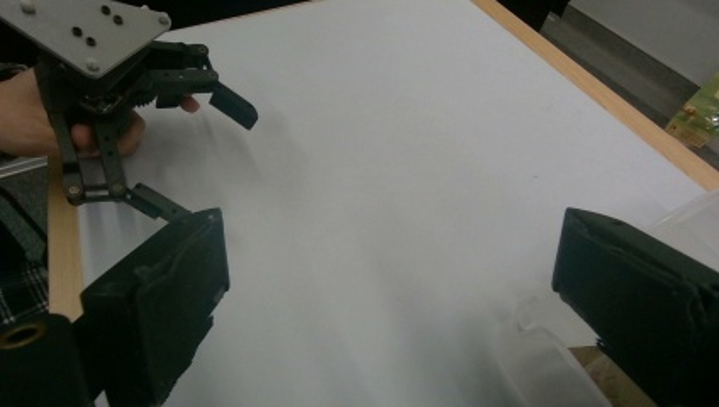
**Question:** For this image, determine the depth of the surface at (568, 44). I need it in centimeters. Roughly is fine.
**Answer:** roughly 152 cm

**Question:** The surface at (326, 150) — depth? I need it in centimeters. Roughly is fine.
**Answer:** roughly 34 cm

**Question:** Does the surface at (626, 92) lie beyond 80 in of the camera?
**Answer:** no

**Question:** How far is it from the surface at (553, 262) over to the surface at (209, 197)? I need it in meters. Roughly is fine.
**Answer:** roughly 0.28 m

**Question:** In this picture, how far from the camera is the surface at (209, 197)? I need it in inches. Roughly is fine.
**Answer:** roughly 12 in

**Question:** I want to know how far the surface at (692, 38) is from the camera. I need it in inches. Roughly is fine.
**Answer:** roughly 49 in

